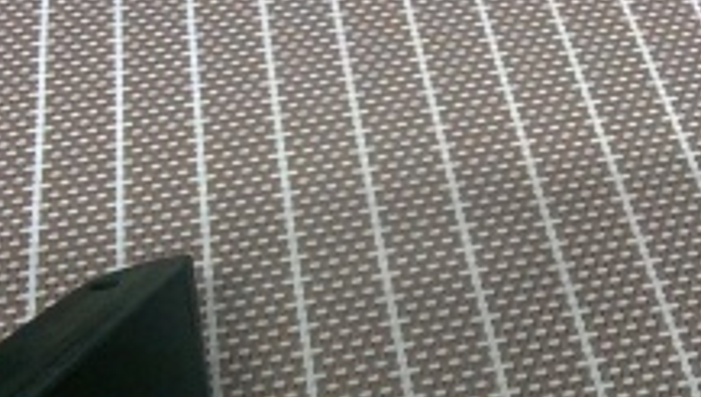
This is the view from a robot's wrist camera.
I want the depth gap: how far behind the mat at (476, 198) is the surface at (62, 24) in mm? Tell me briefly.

Estimated 31 mm.

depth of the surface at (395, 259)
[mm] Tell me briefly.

Somewhere near 105 mm.

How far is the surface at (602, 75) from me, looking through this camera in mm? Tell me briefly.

The depth is 117 mm.

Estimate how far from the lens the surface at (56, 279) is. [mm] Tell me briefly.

It's 112 mm away.

